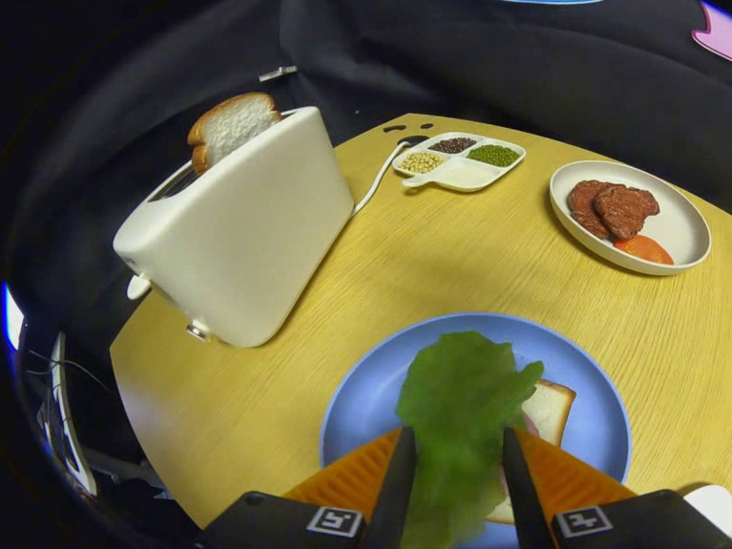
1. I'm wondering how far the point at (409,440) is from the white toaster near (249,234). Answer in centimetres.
19.5
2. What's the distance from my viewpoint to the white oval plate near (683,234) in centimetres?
21.6
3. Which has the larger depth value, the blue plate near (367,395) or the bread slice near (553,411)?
blue plate
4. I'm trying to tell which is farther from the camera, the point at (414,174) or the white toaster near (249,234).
point at (414,174)
